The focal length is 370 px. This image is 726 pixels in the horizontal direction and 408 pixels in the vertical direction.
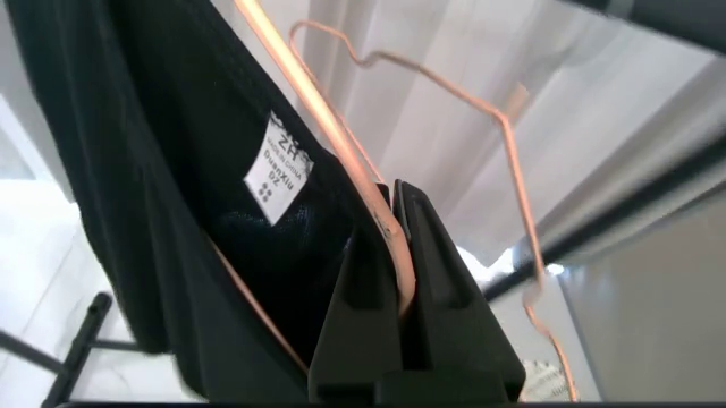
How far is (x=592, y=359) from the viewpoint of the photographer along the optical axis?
4.301 ft

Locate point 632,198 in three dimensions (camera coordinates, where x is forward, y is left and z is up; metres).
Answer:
(0.257, -0.192, 0.004)

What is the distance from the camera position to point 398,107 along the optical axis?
77.3cm

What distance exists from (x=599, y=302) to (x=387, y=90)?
1164 mm

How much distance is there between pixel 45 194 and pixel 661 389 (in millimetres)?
1918

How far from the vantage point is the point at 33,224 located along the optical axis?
104.4 cm

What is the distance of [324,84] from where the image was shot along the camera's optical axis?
74.5 cm

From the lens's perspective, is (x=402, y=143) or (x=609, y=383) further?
(x=609, y=383)

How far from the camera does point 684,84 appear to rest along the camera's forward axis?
28.21 inches

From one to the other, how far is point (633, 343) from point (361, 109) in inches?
46.87

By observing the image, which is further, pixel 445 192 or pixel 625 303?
pixel 625 303

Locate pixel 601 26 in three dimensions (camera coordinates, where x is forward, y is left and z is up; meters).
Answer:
(0.628, -0.416, 0.308)

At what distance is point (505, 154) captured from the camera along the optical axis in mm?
869

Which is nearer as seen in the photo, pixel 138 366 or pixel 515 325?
pixel 138 366

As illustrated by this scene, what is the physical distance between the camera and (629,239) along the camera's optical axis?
49.31 inches

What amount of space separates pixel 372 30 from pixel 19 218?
113.9 cm

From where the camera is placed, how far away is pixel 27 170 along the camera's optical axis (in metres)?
0.98

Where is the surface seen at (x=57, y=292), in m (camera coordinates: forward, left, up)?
(0.978, 0.824, -0.242)

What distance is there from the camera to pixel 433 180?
0.95 m

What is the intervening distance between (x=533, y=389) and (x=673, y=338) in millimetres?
606

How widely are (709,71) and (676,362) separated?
33.74 inches
